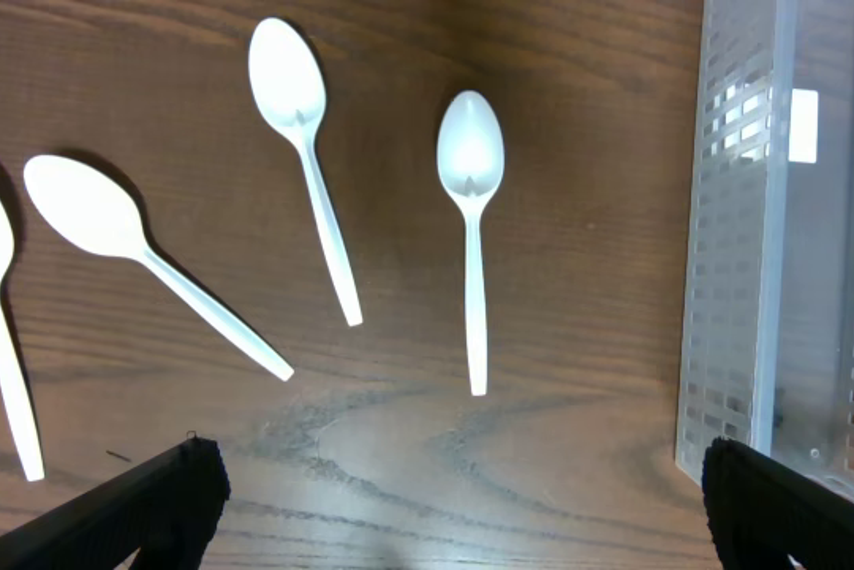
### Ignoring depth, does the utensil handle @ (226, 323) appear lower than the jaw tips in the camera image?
no

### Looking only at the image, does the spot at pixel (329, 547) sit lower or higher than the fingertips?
lower

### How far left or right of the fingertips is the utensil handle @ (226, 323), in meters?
left 0.126 m

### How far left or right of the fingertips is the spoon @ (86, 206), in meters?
left 0.196 m

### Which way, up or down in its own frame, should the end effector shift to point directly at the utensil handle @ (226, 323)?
down

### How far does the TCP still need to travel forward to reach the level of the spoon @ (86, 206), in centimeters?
18.8 cm

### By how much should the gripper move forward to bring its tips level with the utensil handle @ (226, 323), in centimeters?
17.2 cm

